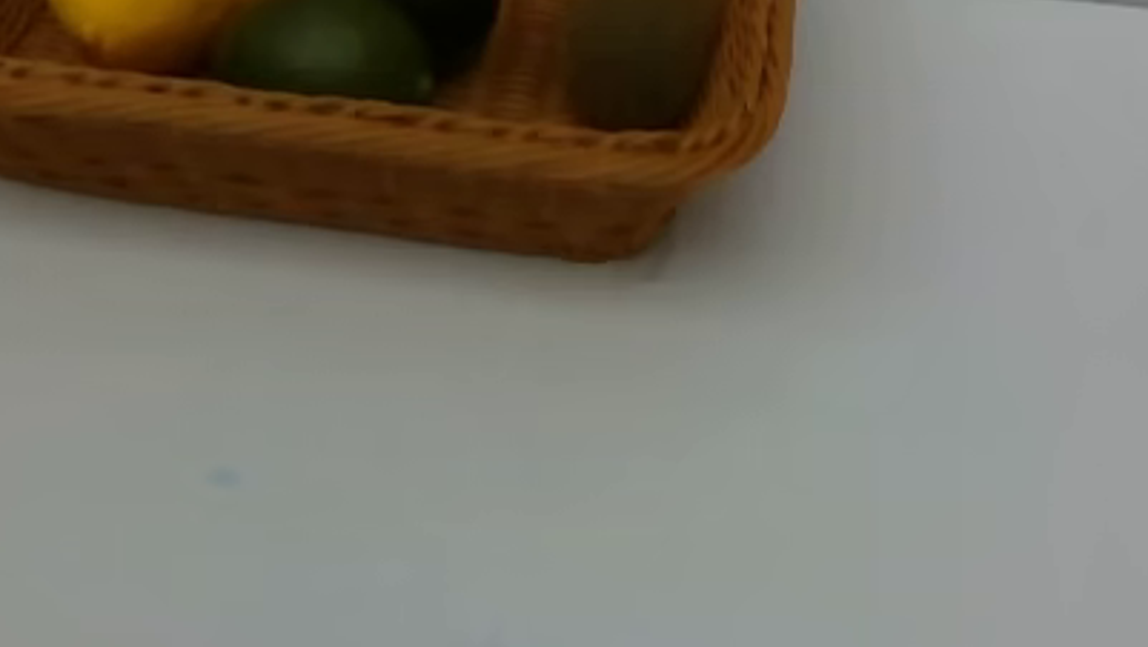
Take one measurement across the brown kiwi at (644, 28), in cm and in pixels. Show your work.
Real span ≈ 5.0 cm
Endpoints: (568, 28), (720, 28)
Span in the image = 720 − 568 = 152 px
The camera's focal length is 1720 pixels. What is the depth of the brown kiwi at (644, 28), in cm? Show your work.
Depth = focal length × real span ÷ span in the image = 1720 × 5.0 ÷ 152 = 56.6 cm
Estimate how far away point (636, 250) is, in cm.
54.8
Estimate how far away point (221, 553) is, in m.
0.471
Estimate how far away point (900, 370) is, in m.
0.522
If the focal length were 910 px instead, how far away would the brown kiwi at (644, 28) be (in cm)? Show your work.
Depth = focal length × real span ÷ span in the image = 910 × 5.0 ÷ 152 = 29.9 cm
